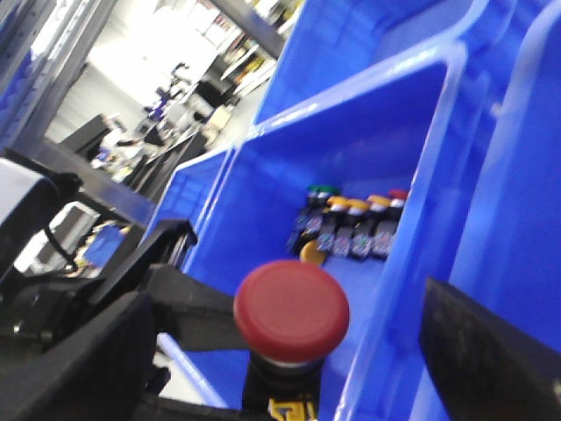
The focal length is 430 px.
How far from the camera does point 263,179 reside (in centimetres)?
68.2

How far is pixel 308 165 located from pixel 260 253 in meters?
0.161

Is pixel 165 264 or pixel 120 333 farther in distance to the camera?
pixel 165 264

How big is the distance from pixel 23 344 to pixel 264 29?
1237 mm

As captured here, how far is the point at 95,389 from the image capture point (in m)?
0.084

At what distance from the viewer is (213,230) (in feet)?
2.106

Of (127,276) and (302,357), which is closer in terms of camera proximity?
(302,357)

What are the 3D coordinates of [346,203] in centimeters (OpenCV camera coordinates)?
(9.1, 0.3, 57.0)

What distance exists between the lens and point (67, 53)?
39.39 inches

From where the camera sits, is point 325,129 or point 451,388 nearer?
point 451,388

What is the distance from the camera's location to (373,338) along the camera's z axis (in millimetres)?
251

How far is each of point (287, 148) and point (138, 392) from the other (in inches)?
19.90

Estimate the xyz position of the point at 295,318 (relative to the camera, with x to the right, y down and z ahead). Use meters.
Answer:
(0.006, 0.036, 0.133)

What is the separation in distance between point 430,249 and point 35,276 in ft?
0.724

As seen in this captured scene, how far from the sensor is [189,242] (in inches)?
9.99

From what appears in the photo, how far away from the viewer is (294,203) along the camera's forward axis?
27.78 inches

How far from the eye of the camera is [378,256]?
1.663ft

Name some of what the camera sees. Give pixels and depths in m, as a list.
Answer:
- red button (291, 309): 0.136 m
